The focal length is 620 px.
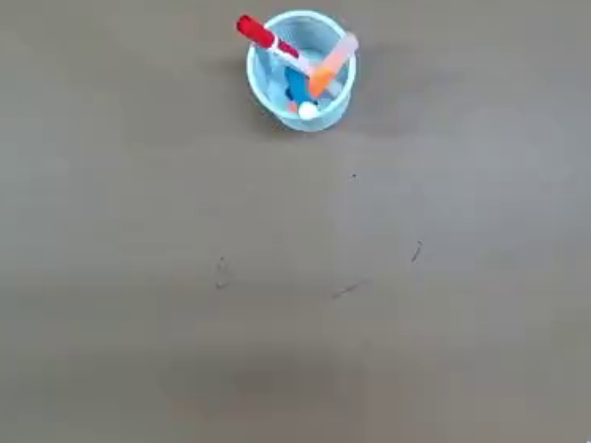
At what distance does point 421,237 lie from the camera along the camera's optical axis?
1.974ft

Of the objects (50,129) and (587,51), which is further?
(50,129)

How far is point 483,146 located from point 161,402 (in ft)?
1.354

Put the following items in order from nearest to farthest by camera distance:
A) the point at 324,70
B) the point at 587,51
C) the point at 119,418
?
the point at 324,70 → the point at 587,51 → the point at 119,418

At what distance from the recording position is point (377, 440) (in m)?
0.608

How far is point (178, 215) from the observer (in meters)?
0.632

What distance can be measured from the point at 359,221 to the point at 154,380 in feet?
0.857

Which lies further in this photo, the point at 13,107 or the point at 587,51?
the point at 13,107

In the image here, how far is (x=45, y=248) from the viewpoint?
0.648 m

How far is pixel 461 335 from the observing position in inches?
23.50

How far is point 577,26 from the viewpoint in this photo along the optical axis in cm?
58.2

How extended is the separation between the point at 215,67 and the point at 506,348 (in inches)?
15.83

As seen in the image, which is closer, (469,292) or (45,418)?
(469,292)

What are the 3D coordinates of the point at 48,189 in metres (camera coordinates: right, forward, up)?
(-0.242, 0.648, 0.031)

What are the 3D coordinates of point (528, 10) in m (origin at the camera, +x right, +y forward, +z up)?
(0.229, 0.588, 0.209)

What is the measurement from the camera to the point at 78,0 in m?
0.644

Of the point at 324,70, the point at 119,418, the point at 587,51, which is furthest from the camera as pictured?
the point at 119,418

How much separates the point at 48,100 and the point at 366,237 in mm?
342

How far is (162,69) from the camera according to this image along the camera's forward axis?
2.078ft

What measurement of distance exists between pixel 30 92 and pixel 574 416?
2.075 feet

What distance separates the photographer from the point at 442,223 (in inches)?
23.58

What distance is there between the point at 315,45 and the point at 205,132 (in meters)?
0.143

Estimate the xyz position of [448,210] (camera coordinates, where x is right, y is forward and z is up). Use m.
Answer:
(0.153, 0.598, 0.011)
